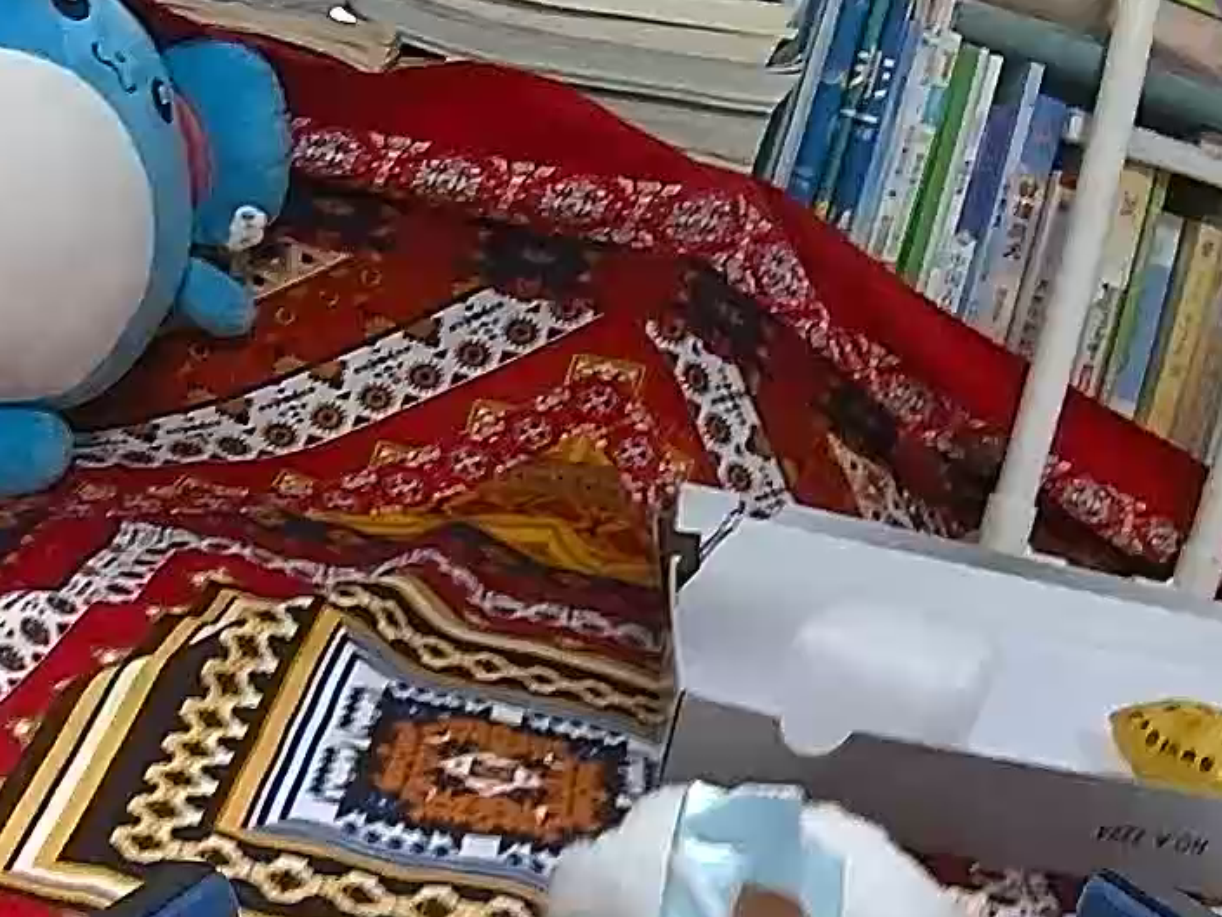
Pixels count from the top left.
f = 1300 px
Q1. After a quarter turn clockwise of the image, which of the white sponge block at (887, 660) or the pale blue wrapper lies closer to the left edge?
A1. The pale blue wrapper

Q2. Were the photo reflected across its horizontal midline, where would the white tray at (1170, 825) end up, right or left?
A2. Right

